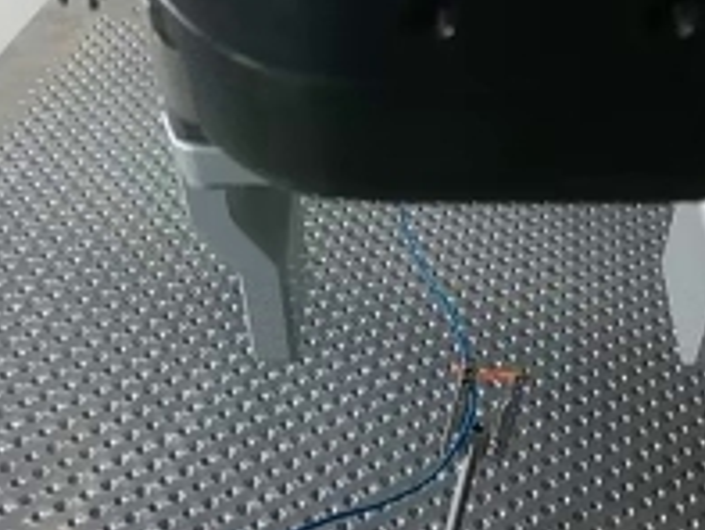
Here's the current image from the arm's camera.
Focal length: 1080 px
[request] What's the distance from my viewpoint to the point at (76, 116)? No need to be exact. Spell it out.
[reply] Ninety-five centimetres
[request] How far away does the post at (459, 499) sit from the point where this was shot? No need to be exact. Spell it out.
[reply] Fifty-eight centimetres
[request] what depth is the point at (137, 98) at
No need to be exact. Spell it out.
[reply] Ninety-eight centimetres
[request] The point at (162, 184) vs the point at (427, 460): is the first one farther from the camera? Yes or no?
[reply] Yes
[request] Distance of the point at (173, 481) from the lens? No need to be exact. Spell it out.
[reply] Sixty-five centimetres
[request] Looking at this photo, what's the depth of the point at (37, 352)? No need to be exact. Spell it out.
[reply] Seventy-two centimetres
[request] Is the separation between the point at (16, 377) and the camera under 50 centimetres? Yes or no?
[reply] No
